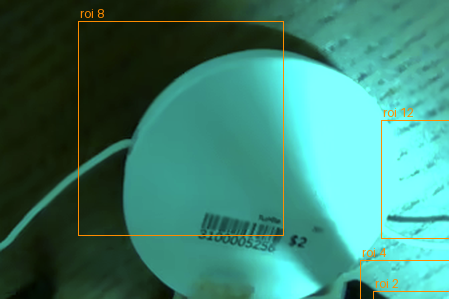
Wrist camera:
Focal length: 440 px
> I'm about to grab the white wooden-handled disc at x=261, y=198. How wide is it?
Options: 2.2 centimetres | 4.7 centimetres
4.7 centimetres
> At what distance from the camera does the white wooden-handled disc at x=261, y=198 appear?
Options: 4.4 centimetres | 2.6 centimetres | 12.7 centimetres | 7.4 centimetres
7.4 centimetres
